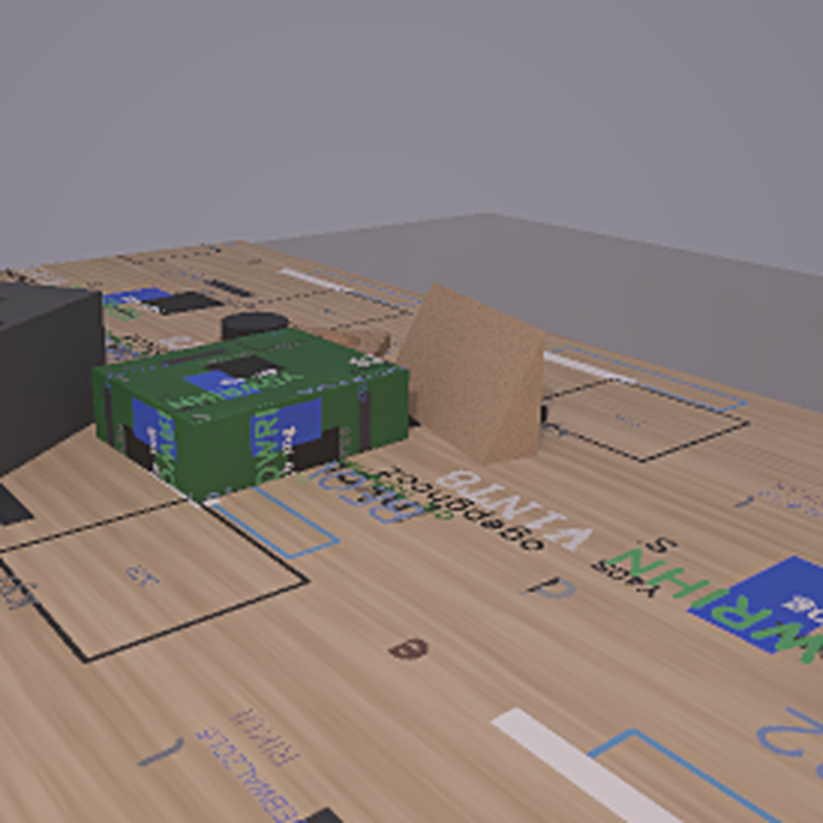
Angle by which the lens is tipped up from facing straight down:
70°
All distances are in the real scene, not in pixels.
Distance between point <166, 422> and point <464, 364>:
7 inches
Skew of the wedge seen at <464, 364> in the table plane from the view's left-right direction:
63°
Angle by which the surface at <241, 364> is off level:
0°
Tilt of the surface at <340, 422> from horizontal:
90°
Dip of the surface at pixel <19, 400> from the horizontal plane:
90°
